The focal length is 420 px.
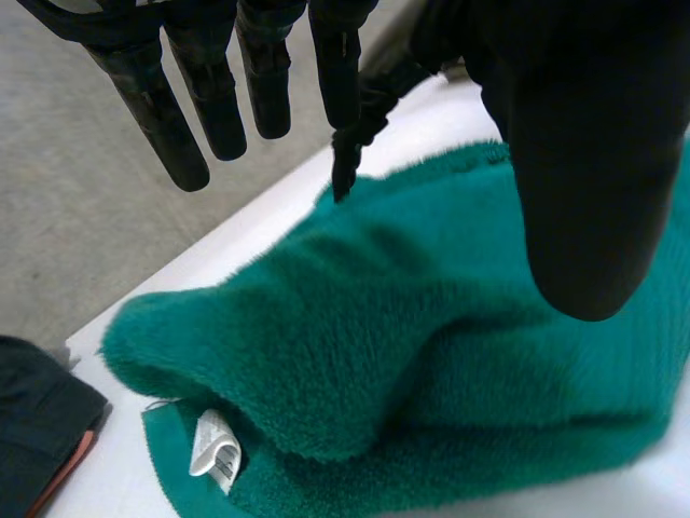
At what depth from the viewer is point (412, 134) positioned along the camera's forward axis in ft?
1.861

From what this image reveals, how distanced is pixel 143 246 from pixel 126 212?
60mm

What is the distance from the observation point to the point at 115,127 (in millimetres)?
640

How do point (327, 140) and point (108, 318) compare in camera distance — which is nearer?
point (108, 318)

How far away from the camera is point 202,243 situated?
2.262 feet

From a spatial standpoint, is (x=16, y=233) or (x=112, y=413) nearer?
(x=112, y=413)

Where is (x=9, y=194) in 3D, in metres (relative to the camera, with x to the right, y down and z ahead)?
(-0.467, -0.094, 0.581)

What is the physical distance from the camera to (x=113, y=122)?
25.09 inches

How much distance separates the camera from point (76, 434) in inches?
11.86

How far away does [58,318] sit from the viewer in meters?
0.631

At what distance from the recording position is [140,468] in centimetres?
26.2

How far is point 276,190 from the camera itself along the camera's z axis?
0.723 meters

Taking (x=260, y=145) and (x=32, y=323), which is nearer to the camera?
(x=32, y=323)

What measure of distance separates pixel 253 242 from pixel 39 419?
0.288 m

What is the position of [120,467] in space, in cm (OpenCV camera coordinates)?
(-14.8, 13.4, 27.4)

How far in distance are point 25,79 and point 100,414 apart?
1.640ft

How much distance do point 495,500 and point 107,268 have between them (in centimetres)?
67.0
